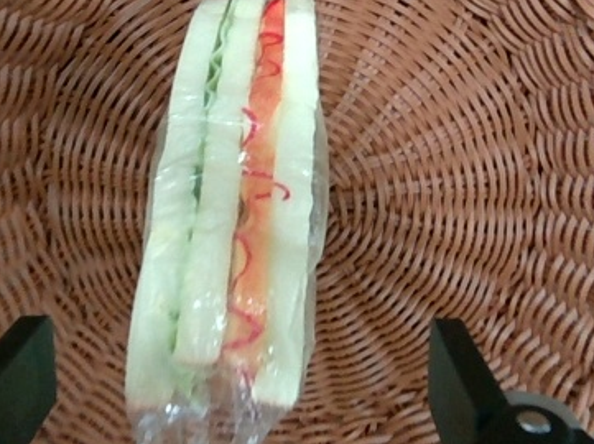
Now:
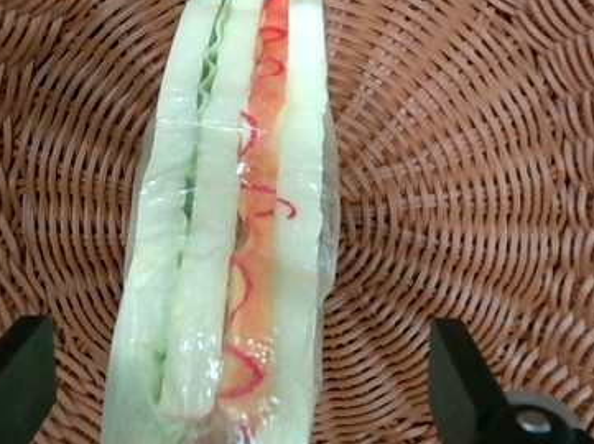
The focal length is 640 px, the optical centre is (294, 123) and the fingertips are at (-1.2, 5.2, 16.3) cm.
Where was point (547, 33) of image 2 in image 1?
[518, 36]
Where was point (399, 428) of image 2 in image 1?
[389, 394]
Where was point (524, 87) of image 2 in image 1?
[499, 84]
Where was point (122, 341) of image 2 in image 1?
[142, 302]
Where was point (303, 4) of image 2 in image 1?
[298, 12]
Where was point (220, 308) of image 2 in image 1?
[224, 274]
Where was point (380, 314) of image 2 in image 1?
[371, 290]
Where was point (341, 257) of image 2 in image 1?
[335, 238]
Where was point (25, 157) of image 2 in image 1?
[50, 149]
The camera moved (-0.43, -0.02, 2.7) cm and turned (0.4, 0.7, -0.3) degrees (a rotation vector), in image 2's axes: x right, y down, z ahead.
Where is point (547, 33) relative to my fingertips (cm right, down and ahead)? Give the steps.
Same point in image 1: (518, 36)
Lens distortion: small
With the camera's turn undone = (518, 36) rotated by (-0.4, -0.7, 0.3) degrees = (509, 42)
Parallax in x = 509 - 547 = -38 px
Pixels from centre = 509 - 294 = 215 px
Depth = (focal length * move right - pixels from centre * move ahead) / parallax = (640 * (-0.43) - 215 * 2.7) / (-38) = (-275.2 - 580.5) / (-38) = -855.7 / (-38) = 22.5 cm
Right of the camera = (x - centre x) * depth / focal length = (547 - 294) * 22.5 / 640 = 8.9 cm
Down from the camera = (y - centre y) * depth / focal length = (33 - 123) * 22.5 / 640 = -3.2 cm
From the fingertips = (right, down, depth) - fingertips = (8.9, -3.2, 22.5) - (-1.2, 5.2, 16.3) = (10.1, -8.4, 6.2) cm
Would closing now pinch that exact spot? no
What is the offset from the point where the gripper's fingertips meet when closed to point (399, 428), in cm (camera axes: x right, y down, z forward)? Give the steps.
Same point in image 1: (389, 394)
Lens distortion: small
With the camera's turn undone = (389, 394) rotated by (-0.4, -0.7, 0.3) degrees = (380, 399)
Parallax in y = 399 - 428 = -29 px
Pixels from centre = 399 - 123 = 276 px
Depth = (focal length * move down - pixels from centre * move ahead) / parallax = (640 * (-0.02) - 276 * 2.7) / (-29) = (-12.8 - 745.2) / (-29) = -758 / (-29) = 26.1 cm
Right of the camera = (x - centre x) * depth / focal length = (399 - 294) * 26.1 / 640 = 4.3 cm
Down from the camera = (y - centre y) * depth / focal length = (428 - 123) * 26.1 / 640 = 12.4 cm
From the fingertips = (right, down, depth) - fingertips = (4.3, 12.4, 26.1) - (-1.2, 5.2, 16.3) = (5.5, 7.2, 9.8) cm
Would closing now pinch that exact spot? no
